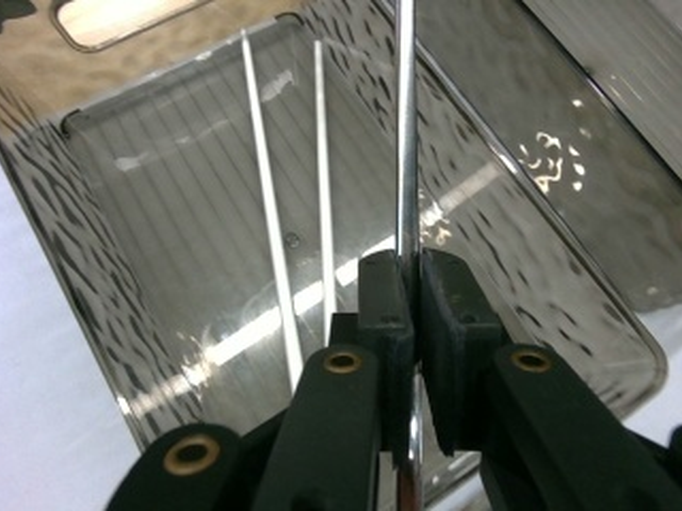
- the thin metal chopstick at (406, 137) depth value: 9.4 cm
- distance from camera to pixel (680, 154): 25.0 cm
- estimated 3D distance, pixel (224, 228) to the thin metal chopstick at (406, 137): 16.1 cm
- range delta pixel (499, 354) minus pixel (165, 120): -18.9 cm
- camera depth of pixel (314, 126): 25.5 cm
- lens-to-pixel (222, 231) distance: 23.7 cm
